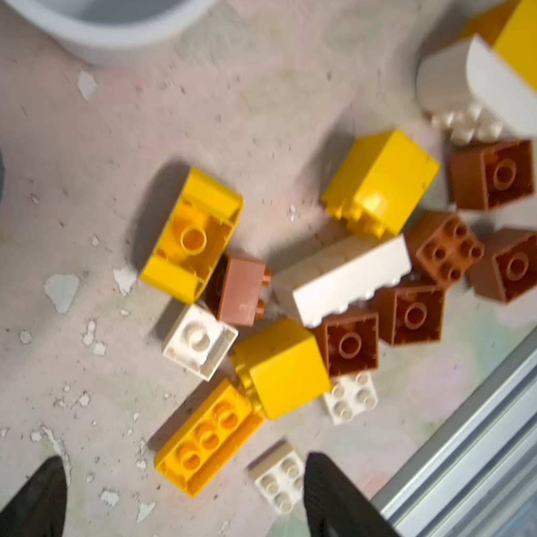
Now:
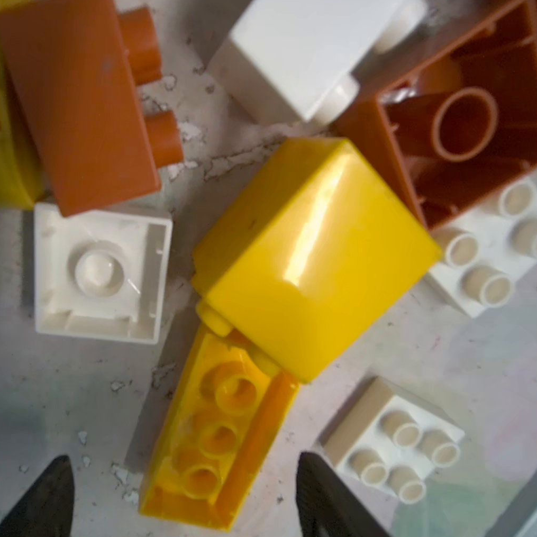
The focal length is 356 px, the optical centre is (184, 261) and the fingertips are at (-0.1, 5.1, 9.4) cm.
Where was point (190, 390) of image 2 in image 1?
[209, 409]
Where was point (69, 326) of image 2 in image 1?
[171, 355]
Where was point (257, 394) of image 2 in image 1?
[236, 424]
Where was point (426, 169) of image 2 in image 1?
[333, 353]
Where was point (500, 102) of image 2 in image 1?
[362, 342]
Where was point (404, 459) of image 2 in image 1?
[287, 488]
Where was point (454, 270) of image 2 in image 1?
[333, 399]
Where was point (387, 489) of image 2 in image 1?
[273, 503]
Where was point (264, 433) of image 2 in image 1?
[232, 445]
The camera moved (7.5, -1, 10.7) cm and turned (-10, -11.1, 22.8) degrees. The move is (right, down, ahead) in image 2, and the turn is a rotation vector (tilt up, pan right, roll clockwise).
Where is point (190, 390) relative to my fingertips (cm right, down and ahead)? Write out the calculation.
Match in image 1: (209, 409)
Lens distortion: small, but non-square pixels can throw off triangulation
Depth by eye: about 10.1 cm
Right of the camera: about 0.2 cm
Down from the camera: about 3.4 cm
From the fingertips = (right, down, depth) - fingertips = (0.2, 3.4, 10.1) - (-0.1, 5.1, 9.4) = (0.3, -1.7, 0.7) cm
Would the fingertips close on that exact spot? maybe
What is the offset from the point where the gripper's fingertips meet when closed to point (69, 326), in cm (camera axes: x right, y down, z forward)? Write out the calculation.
Match in image 1: (171, 355)
Lens distortion: small
Without the rotation = (171, 355) rotated by (10, 11.1, -22.8) degrees = (263, 278)
Shift in x = 263 - 69 = 194 px
Pixels from centre = 263 - 184 = 79 px
Depth = (focal length * move right - pixels from centre * move ahead) / shift = (356 * 7.5 - 79 * 10.7) / 194 = (2670 - 845.3) / 194 = 1824.7 / 194 = 9.4 cm
Right of the camera = (x - centre x) * depth / focal length = (69 - 184) * 9.4 / 356 = -3.0 cm
Down from the camera = (y - centre y) * depth / focal length = (326 - 261) * 9.4 / 356 = 1.7 cm
From the fingertips = (right, down, depth) - fingertips = (-3.0, 1.7, 9.4) - (-0.1, 5.1, 9.4) = (-2.9, -3.4, 0.0) cm
Would the fingertips close on that exact spot? no
